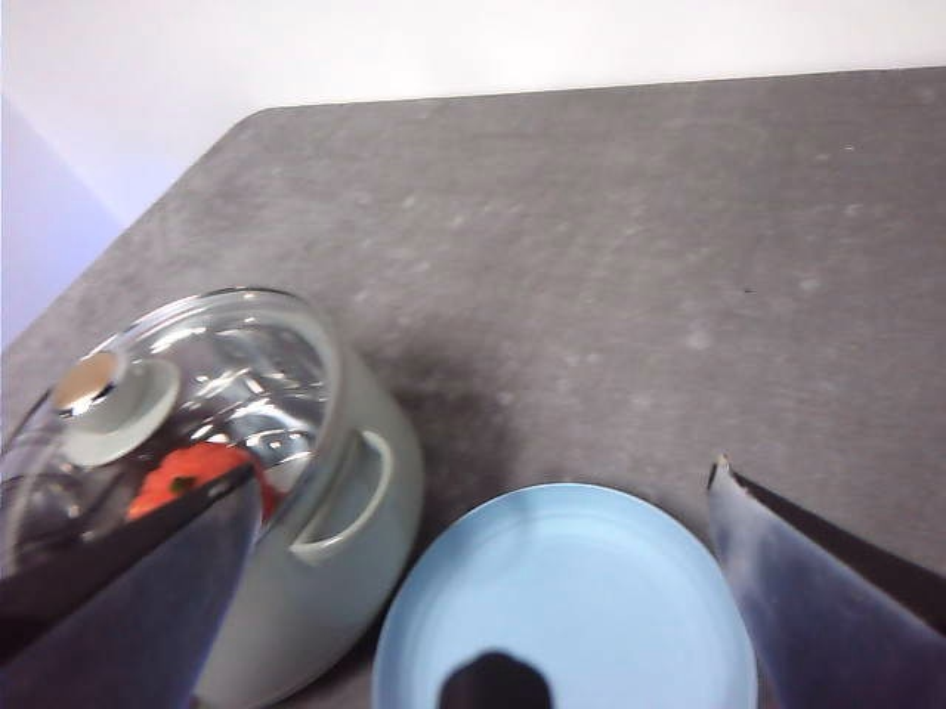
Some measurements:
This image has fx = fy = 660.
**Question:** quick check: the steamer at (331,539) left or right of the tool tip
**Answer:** left

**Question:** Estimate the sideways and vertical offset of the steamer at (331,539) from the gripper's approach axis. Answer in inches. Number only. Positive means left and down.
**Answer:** [2.9, 5.1]

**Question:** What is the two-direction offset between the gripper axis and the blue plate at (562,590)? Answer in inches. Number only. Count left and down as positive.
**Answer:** [-1.8, 7.9]

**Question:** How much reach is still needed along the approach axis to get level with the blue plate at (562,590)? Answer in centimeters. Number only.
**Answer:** 20.1

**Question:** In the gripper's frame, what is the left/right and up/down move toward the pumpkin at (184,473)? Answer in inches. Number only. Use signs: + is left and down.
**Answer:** [7.1, 5.5]

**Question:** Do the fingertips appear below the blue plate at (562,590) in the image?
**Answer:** no

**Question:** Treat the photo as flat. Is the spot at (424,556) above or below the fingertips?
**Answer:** below

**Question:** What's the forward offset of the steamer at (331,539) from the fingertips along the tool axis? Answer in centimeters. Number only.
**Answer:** 15.3

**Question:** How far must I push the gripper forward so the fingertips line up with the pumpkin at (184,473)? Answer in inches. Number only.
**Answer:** 9.2

